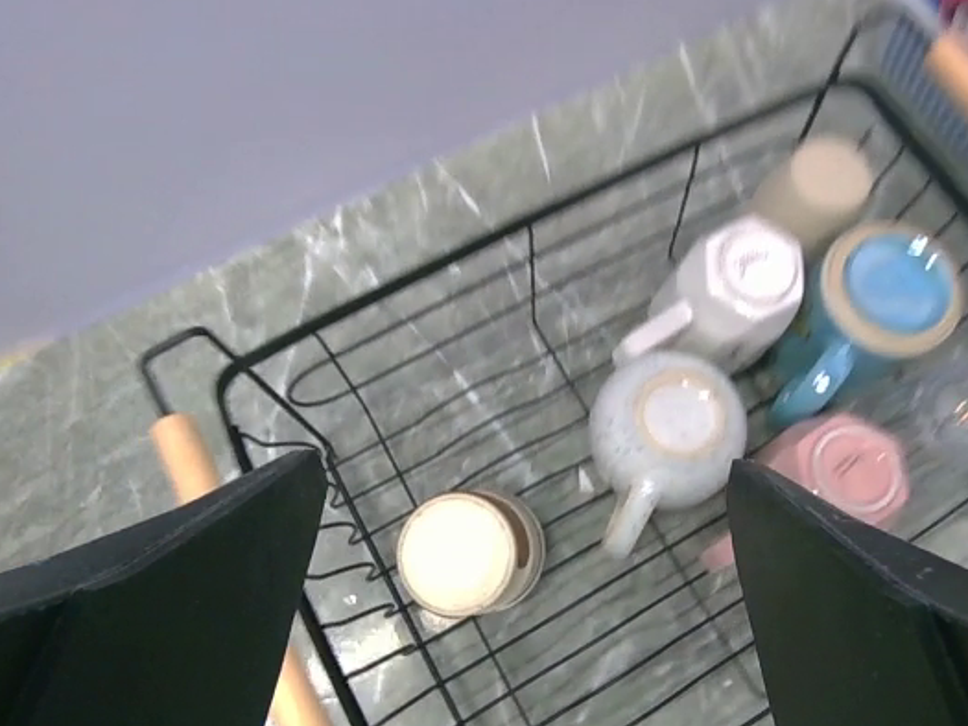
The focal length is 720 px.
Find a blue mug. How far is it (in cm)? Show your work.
Position in the image: (884, 297)
Opposite edges: (777, 352), (948, 259)
Apparent size = sqrt((948 - 777)^2 + (352 - 259)^2) = 195 px
Actual size: about 11.5 cm
Distance = focal length * actual size / apparent size = 720 * 11.5 / 195 = 42.5 cm
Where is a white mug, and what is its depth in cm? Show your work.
Position in the image: (668, 426)
Opposite edges: (595, 459), (745, 440)
Apparent size = sqrt((745 - 595)^2 + (459 - 440)^2) = 151 px
Actual size: about 8.8 cm
Distance = focal length * actual size / apparent size = 720 * 8.8 / 151 = 42.0 cm
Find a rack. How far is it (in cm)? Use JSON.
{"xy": [598, 702], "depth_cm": 47.0}
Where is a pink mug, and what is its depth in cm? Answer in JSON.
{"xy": [839, 456], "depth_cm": 38.8}
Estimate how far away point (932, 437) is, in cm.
41.9
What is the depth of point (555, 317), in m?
0.549
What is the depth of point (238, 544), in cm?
11.0
